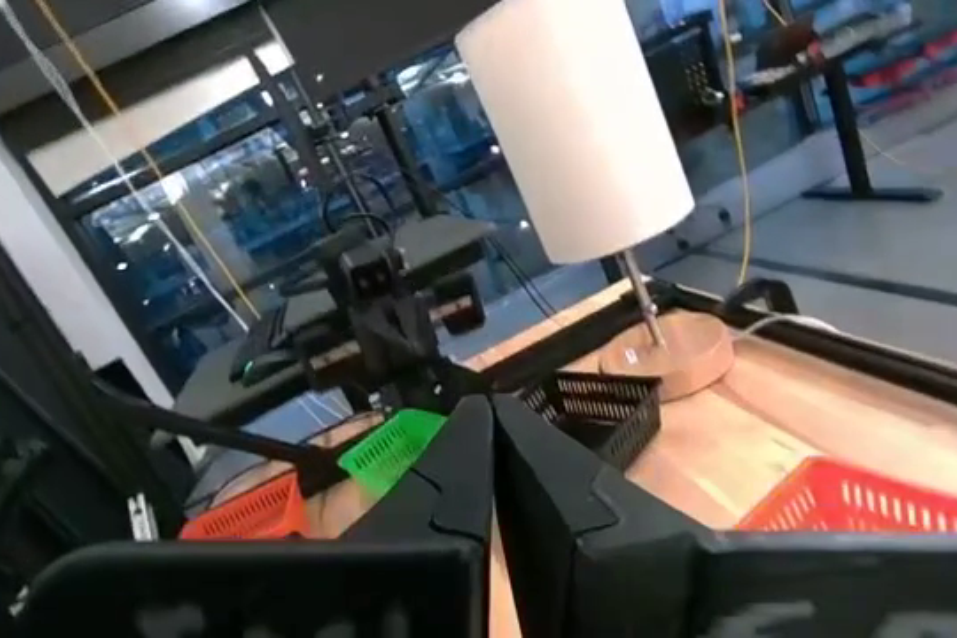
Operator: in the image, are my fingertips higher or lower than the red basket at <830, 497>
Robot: Higher.
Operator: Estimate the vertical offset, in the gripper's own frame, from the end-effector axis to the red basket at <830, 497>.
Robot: 180 mm down.
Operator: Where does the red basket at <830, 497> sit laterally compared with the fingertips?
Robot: 242 mm to the right.
